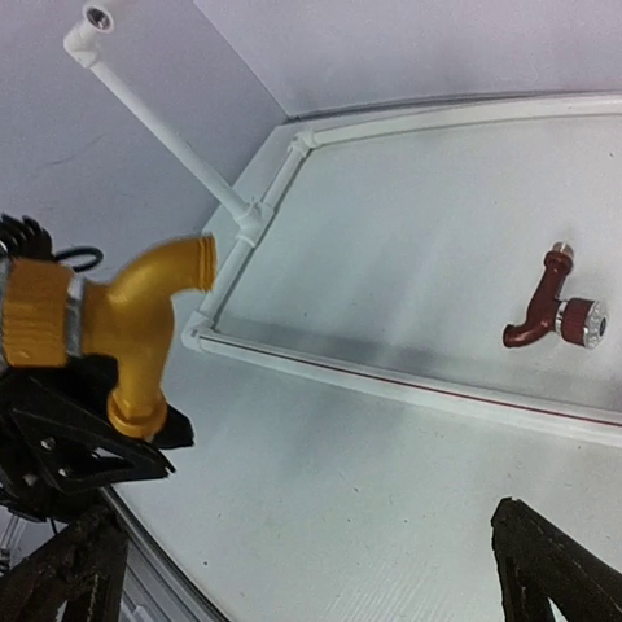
shift to point the jaws at the yellow faucet at column 121, row 324: Left by 67 mm; up by 18 mm
forward gap from the jaw tips along the gripper's pointing direction to the yellow faucet at column 121, row 324: 69 mm
